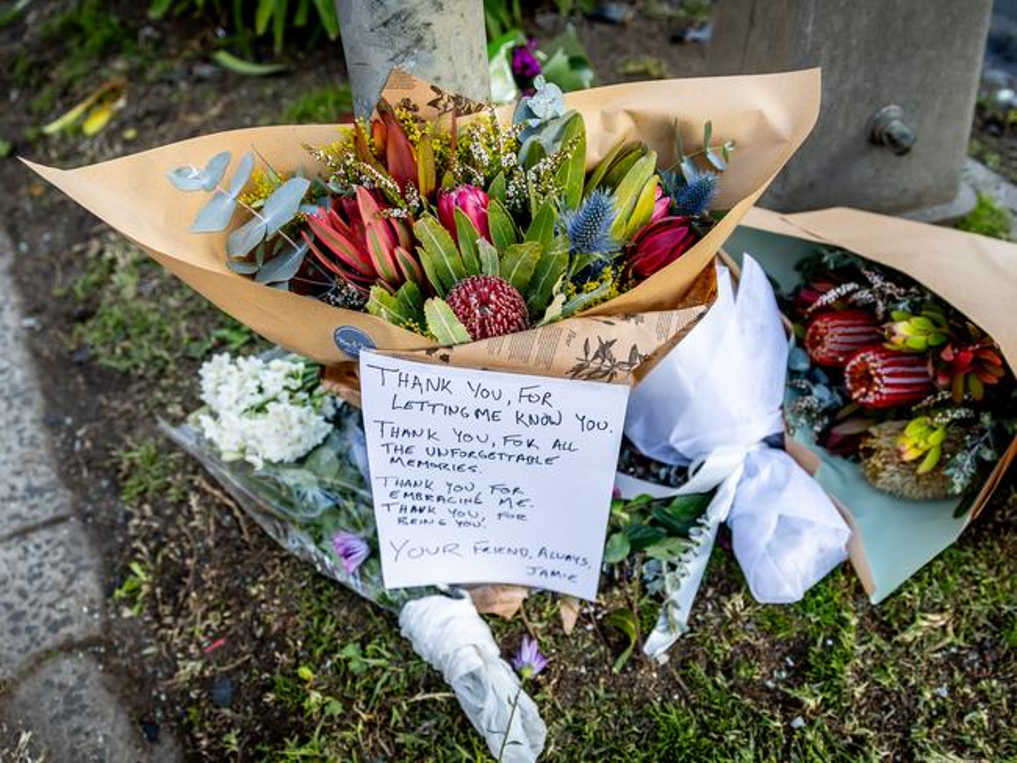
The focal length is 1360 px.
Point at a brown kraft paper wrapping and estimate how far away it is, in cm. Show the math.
Pixel: (603, 113)
Edge pixels: (33, 169), (803, 138)
Size in pixels = sqrt((803 - 33)^2 + (169 - 138)^2) = 771 px
Actual size: about 52.3 cm
Distance = focal length * actual size / size in pixels = 1360 * 52.3 / 771 = 92.3 cm
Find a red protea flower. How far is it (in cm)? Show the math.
Pixel: (363, 243)
Edge pixels: (312, 213), (423, 279)
Size in pixels = sqrt((423 - 312)^2 + (279 - 213)^2) = 129 px
Actual size: about 8.7 cm
Distance = focal length * actual size / size in pixels = 1360 * 8.7 / 129 = 91.7 cm
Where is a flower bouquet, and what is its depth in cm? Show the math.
Pixel: (465, 214)
Edge pixels: (46, 177), (772, 177)
Size in pixels = 772 - 46 = 726 px
Actual size: about 49.2 cm
Distance = focal length * actual size / size in pixels = 1360 * 49.2 / 726 = 92.2 cm
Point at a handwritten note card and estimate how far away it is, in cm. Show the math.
Pixel: (488, 474)
Edge pixels: (366, 433), (607, 512)
Size in pixels = sqrt((607 - 366)^2 + (512 - 433)^2) = 254 px
Actual size: about 18.3 cm
Distance = focal length * actual size / size in pixels = 1360 * 18.3 / 254 = 98.0 cm
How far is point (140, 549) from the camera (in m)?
1.205
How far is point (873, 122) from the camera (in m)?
1.254
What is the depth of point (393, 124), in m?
0.910
